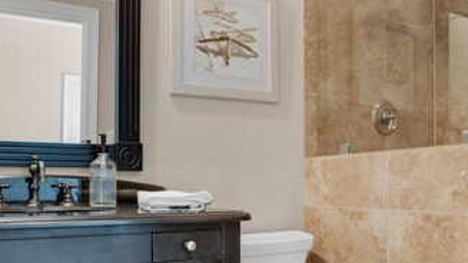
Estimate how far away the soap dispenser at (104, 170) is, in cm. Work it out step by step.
Opposite edges: (103, 133), (103, 207)
Physical size ≈ 25.0 cm
Size in the image = 207 - 133 = 74 px
Focal length ≈ 470 px
Distance = focal length * physical size / size in the image = 470 * 25.0 / 74 = 158.8 cm
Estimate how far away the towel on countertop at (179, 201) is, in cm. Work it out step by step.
Opposite edges: (136, 201), (212, 201)
Physical size ≈ 21.0 cm
Size in the image = 212 - 136 = 76 px
Distance = focal length * physical size / size in the image = 470 * 21.0 / 76 = 129.9 cm
